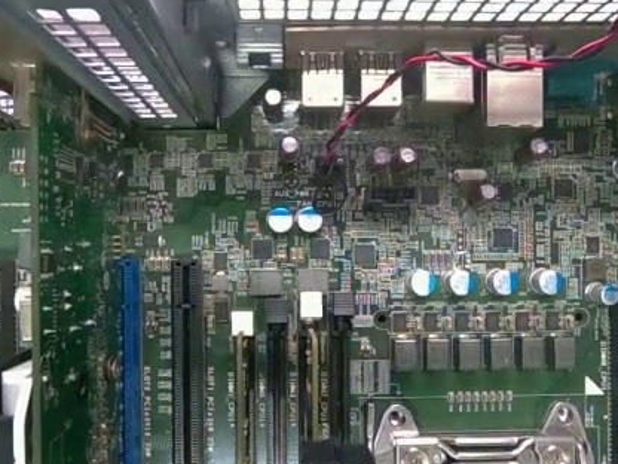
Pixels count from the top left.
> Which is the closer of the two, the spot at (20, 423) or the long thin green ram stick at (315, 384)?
the spot at (20, 423)
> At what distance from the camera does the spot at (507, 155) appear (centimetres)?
roughly 19.8 centimetres
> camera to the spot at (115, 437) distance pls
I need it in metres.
roughly 0.169 metres
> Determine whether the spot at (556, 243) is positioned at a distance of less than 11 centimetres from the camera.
no
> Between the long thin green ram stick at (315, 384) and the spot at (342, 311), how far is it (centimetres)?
roughly 3.1 centimetres
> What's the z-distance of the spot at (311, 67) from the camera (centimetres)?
roughly 17.9 centimetres
